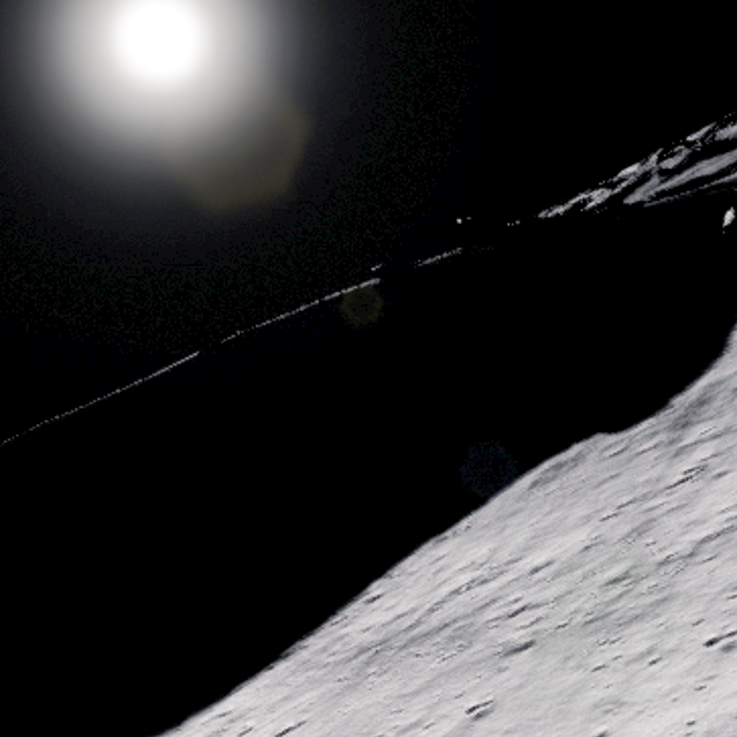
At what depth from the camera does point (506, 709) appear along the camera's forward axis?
16369 millimetres

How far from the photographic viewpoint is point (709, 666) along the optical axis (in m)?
13.6

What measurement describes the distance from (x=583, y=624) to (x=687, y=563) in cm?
365

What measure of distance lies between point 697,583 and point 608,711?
522cm

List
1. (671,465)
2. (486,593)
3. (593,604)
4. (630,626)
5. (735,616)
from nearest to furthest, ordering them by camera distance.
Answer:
(735,616)
(630,626)
(593,604)
(486,593)
(671,465)

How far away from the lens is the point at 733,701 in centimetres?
1221

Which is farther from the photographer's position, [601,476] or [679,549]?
[601,476]

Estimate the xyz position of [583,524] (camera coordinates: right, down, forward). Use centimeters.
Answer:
(904, 656, 2627)

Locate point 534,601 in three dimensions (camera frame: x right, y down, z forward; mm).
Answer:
(5806, 8072, 21819)

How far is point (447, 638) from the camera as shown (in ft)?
75.5

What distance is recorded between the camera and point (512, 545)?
93.3 ft

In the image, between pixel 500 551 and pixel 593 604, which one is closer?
pixel 593 604

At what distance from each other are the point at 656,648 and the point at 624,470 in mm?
15762

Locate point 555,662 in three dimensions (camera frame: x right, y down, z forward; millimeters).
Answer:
(5153, 8056, 17231)

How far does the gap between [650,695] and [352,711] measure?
36.9ft

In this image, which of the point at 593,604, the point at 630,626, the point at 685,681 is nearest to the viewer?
the point at 685,681

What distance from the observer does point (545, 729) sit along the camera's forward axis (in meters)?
14.7

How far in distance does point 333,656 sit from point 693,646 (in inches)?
698

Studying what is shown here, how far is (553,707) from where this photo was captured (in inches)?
605

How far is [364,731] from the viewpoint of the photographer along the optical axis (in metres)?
19.7

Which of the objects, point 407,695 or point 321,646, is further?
point 321,646

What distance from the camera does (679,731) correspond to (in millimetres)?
12258

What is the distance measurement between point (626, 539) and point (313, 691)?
13.7 meters
